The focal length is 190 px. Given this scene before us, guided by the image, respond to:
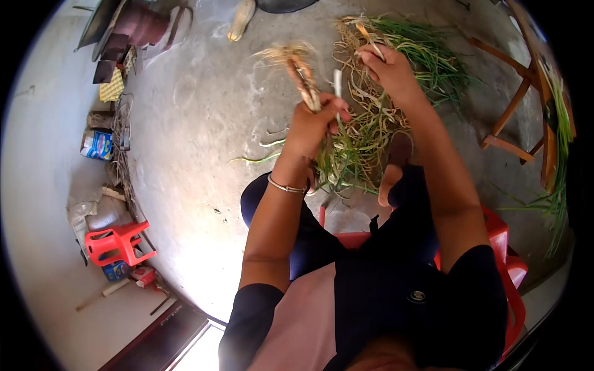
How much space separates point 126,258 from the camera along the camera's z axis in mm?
1139

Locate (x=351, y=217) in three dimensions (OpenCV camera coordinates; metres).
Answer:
(0.266, 0.147, 0.812)

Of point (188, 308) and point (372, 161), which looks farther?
point (188, 308)

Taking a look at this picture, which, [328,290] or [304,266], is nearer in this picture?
[328,290]

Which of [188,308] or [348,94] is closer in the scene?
[348,94]

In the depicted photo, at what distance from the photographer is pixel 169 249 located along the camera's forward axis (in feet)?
4.26

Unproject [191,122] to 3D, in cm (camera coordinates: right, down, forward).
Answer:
(-57.2, -35.5, 94.2)

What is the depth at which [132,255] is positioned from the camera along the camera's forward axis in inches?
42.61

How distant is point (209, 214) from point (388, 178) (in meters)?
0.95

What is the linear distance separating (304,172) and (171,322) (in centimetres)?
202.7

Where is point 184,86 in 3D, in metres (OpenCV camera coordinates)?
(-0.664, -0.608, 0.923)

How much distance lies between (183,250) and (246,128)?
104.8 cm

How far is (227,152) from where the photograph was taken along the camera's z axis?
0.91m

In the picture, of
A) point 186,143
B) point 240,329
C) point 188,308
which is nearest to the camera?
point 240,329

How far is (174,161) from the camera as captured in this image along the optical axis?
3.458ft

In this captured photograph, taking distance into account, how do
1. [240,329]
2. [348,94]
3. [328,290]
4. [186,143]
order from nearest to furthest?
[240,329]
[328,290]
[348,94]
[186,143]

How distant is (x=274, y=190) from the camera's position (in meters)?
0.30

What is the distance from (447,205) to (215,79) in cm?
108.7

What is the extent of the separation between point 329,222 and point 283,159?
0.65 metres

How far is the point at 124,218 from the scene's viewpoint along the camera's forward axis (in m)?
1.39

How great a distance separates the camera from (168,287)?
1456 mm

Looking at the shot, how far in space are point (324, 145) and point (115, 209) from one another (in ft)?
6.94

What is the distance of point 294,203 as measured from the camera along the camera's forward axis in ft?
1.01
